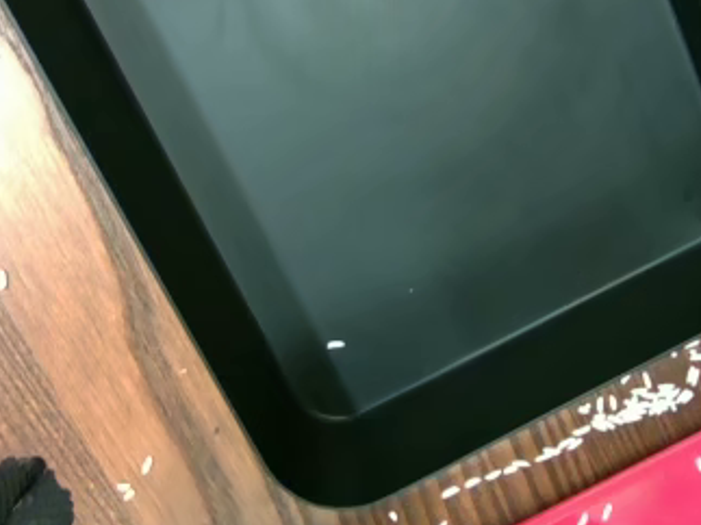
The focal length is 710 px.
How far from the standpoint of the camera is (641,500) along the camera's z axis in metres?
0.25

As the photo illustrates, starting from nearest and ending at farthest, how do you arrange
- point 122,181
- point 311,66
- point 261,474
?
point 122,181 < point 311,66 < point 261,474

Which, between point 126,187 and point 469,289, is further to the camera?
point 469,289

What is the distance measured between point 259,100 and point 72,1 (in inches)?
2.32

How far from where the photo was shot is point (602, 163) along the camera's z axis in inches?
8.94

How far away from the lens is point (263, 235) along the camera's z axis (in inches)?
8.88

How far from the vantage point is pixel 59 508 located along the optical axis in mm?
99

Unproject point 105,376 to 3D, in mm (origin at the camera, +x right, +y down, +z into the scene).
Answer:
(-78, 37, 234)

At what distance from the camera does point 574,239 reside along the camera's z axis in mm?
232

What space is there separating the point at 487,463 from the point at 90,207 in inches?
6.22

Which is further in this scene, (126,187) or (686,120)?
(686,120)

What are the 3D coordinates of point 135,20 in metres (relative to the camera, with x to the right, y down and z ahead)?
(-0.063, -0.072, 0.211)

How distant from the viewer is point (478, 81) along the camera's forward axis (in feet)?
0.72

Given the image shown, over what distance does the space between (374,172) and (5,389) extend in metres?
0.14

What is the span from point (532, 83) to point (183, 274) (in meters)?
0.12

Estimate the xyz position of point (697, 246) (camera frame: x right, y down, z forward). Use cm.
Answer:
(11.9, -0.6, 23.3)

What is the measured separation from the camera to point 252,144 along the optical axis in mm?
220

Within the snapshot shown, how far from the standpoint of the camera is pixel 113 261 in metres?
0.23

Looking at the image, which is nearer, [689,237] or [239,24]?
[239,24]

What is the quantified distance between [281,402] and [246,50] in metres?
0.11

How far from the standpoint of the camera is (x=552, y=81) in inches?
8.70

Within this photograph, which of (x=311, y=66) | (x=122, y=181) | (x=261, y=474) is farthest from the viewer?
(x=261, y=474)

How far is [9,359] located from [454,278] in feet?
0.47
